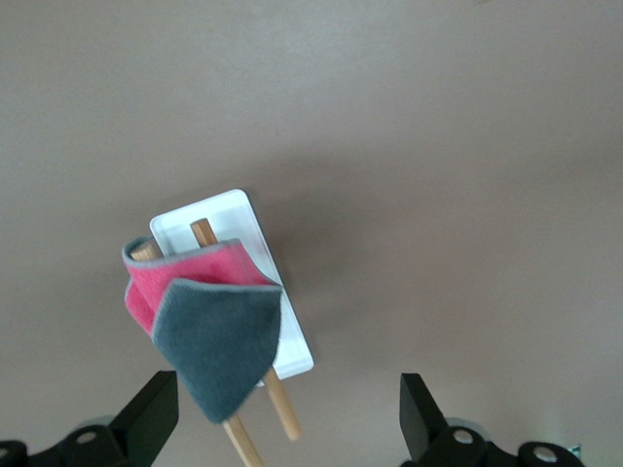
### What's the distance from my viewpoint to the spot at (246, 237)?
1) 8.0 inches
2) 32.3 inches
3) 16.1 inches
3

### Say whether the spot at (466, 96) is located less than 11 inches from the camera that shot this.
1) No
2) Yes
1

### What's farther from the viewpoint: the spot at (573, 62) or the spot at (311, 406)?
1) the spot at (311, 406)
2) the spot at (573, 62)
1

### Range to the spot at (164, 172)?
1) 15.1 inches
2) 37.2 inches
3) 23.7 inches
1

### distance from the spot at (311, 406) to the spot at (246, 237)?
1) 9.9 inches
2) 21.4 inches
1

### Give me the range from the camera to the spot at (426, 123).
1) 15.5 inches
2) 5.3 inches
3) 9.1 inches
1

